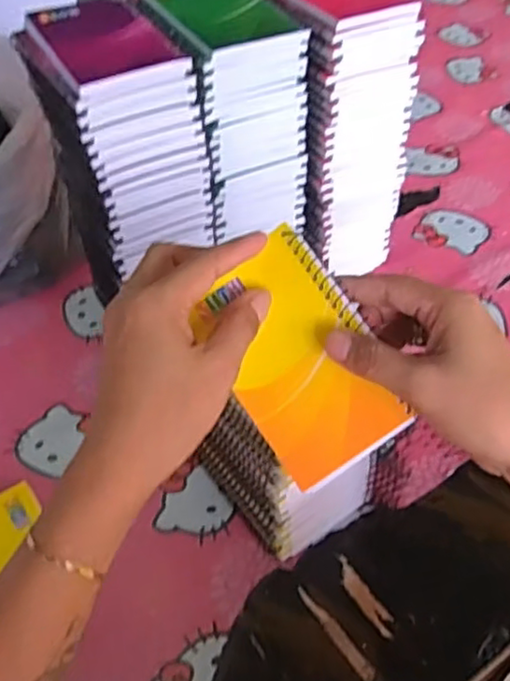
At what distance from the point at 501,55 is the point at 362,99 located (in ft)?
2.15

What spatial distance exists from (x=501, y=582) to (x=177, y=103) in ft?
1.41

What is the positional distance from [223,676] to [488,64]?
0.98 m

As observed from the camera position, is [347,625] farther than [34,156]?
No

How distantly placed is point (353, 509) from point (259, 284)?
24.1 cm

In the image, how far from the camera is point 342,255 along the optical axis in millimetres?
692

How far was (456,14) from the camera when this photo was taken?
1.21 m

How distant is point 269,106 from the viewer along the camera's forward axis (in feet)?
1.81

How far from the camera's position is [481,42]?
1128mm

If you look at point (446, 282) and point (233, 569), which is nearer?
point (233, 569)

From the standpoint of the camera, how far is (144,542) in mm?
539

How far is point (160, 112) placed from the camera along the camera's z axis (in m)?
0.49

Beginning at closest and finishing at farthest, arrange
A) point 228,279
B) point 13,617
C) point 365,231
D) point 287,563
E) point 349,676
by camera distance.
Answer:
point 13,617, point 228,279, point 349,676, point 287,563, point 365,231

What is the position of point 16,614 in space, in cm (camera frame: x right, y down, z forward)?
(-10.3, 11.9, 29.8)

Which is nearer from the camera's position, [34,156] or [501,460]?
[501,460]

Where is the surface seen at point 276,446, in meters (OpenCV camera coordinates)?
(0.013, 0.059, 0.379)

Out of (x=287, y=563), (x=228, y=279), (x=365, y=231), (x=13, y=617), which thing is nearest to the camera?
(x=13, y=617)

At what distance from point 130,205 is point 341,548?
0.32 meters

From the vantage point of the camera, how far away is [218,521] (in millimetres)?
548

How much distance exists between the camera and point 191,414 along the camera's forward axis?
0.33 meters

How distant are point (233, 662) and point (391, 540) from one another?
0.15 m

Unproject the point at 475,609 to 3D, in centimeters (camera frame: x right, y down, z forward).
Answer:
(16.3, 19.8, 48.4)

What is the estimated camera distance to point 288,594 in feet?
1.65
